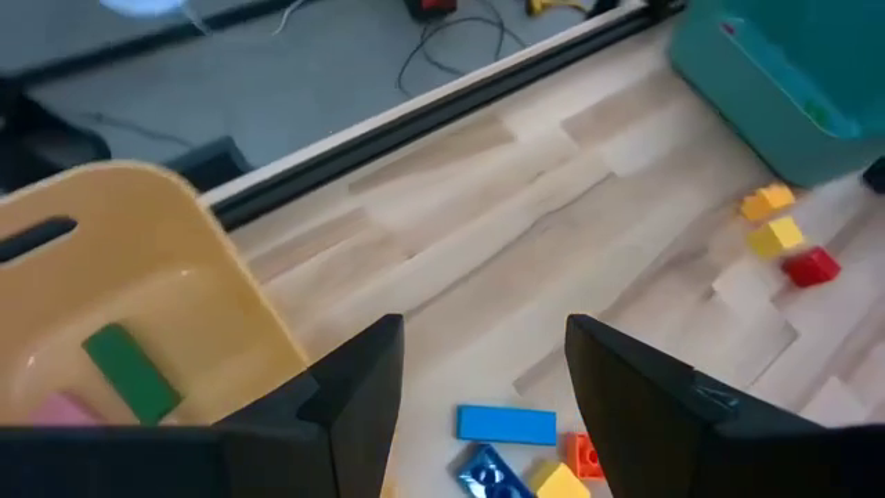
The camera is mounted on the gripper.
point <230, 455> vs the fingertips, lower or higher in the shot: lower
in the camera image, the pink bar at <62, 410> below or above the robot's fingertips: below
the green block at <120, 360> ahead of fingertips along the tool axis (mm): 165
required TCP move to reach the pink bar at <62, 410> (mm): left: 262, then down: 140, then forward: 141
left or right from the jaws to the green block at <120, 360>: left
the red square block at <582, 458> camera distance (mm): 330
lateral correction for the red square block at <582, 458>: right
